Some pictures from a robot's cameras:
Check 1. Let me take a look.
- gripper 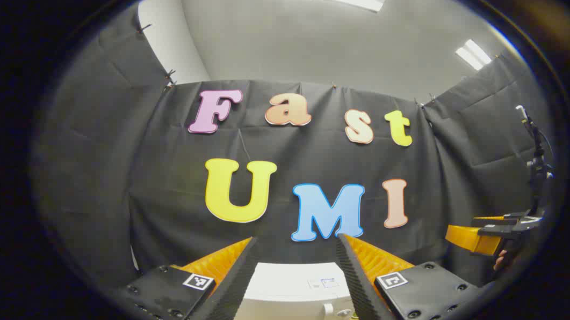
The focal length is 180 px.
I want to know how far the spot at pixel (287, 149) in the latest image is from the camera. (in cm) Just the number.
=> 86.6
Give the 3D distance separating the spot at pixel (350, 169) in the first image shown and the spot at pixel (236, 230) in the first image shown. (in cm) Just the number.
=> 65.9
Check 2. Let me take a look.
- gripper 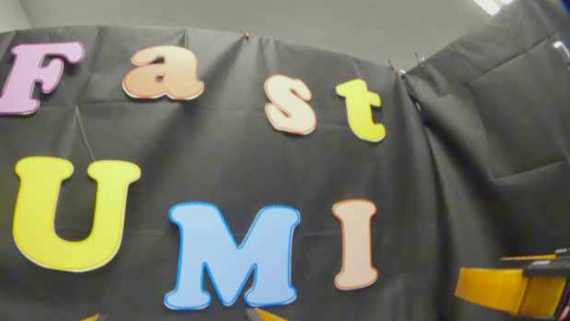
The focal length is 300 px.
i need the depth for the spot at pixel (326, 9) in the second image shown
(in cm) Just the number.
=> 213.0
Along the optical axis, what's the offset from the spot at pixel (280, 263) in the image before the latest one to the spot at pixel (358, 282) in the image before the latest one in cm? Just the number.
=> -59.1
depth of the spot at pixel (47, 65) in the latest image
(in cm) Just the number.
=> 71.5
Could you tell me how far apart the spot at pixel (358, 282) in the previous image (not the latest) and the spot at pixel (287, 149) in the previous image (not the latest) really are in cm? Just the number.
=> 81.5
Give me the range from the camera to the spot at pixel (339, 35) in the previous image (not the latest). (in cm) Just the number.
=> 144.7
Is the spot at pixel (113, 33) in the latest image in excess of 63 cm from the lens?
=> Yes
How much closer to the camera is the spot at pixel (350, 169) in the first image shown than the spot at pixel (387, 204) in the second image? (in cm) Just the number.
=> 16.9
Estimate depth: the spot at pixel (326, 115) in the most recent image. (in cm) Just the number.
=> 108.1
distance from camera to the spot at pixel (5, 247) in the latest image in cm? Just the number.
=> 43.8
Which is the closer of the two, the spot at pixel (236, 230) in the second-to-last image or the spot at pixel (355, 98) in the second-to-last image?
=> spot at pixel (236, 230) in the second-to-last image
